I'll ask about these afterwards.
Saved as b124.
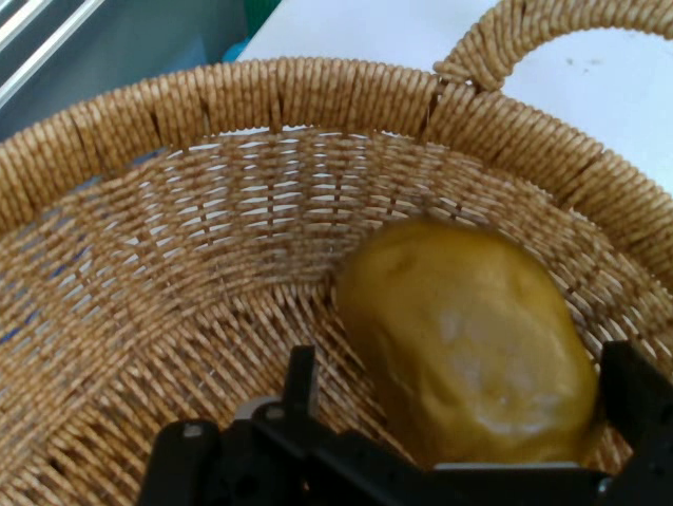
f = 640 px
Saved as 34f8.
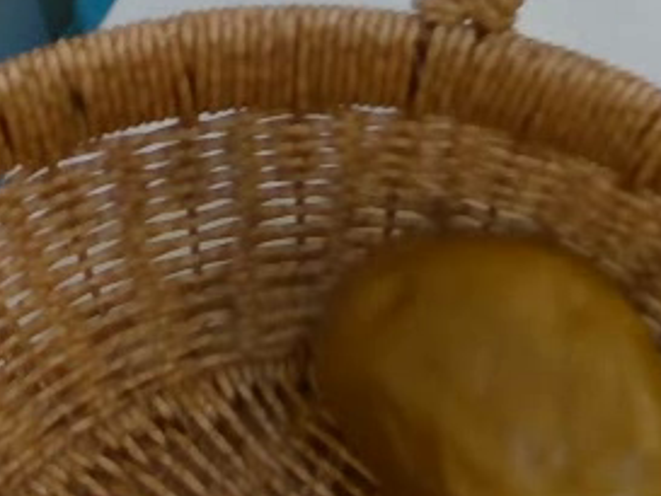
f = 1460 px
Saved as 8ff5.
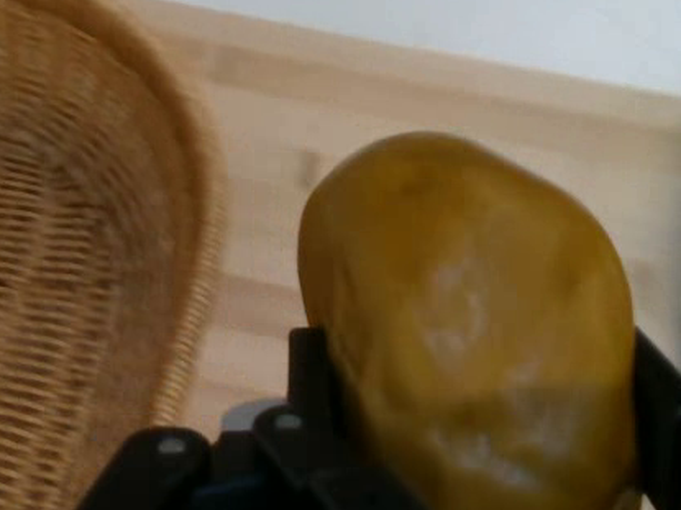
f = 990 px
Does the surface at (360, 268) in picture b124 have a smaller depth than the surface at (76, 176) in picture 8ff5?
Yes.
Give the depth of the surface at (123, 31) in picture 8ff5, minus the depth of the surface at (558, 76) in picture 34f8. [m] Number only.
0.108
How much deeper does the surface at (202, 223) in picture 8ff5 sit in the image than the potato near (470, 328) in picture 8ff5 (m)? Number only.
0.201
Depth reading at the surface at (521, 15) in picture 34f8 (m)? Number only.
0.415
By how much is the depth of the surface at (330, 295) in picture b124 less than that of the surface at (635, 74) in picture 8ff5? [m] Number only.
0.272
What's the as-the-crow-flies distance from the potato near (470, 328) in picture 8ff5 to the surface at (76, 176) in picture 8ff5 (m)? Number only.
0.312
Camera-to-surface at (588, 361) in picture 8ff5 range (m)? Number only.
0.158
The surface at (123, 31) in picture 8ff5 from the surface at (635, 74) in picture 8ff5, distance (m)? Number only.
0.260
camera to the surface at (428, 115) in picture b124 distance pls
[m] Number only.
0.195
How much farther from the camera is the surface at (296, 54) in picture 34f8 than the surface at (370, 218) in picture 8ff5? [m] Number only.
0.123
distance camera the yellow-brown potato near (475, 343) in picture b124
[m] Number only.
0.175
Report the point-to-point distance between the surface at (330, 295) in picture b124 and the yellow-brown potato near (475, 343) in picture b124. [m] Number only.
0.072
